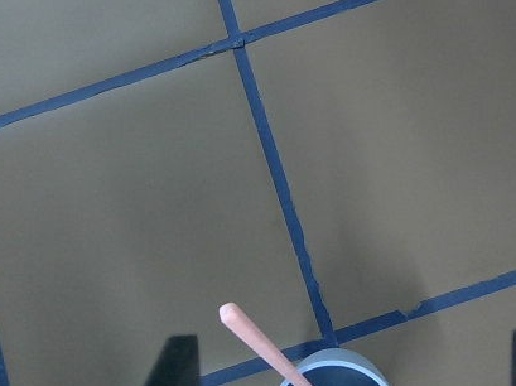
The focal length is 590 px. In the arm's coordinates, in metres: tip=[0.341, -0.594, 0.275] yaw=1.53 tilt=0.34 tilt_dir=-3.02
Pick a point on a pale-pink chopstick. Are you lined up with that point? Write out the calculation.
Pale-pink chopstick: pixel (235, 319)
Where the gripper would land: (350, 302)
Gap right in the picture ≈ -0.049 m
Gap up in the picture ≈ 0.002 m
Picture right, in the arm's axes = (cos(yaw), sin(yaw)) = (cos(1.53), sin(1.53)) = (0.041, 0.999)
Picture up, in the arm's axes = (-sin(yaw), cos(yaw)) = (-0.999, 0.041)
Move = gap right * picture right + gap up * picture up = -0.049 * (0.041, 0.999) + 0.002 * (-0.999, 0.041) = (-0.004, -0.049) m
Target = tip + move = (0.341, -0.594) + (-0.004, -0.049) = (0.337, -0.643) m
Distance to move = sqrt((-0.004)^2 + (-0.049)^2) = 0.049 m
Lined up (within 0.02 m)? 0.049 >= 0.02, so no
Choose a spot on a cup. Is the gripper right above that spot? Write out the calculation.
Cup: pixel (352, 385)
Where the gripper would land: (350, 302)
Gap right in the picture ≈ 0.000 m
Gap up in the picture ≈ -0.055 m
Picture right, in the arm's axes = (cos(yaw), sin(yaw)) = (cos(1.53), sin(1.53)) = (0.041, 0.999)
Picture up, in the arm's axes = (-sin(yaw), cos(yaw)) = (-0.999, 0.041)
Move = gap right * picture right + gap up * picture up = 0.000 * (0.041, 0.999) + (-0.055) * (-0.999, 0.041) = (0.055, -0.002) m
Target = tip + move = (0.341, -0.594) + (0.055, -0.002) = (0.396, -0.596) m
Distance to move = sqrt(0.055^2 + (-0.002)^2) = 0.055 m
Lined up (within 0.02 m)? 0.055 >= 0.02, so no
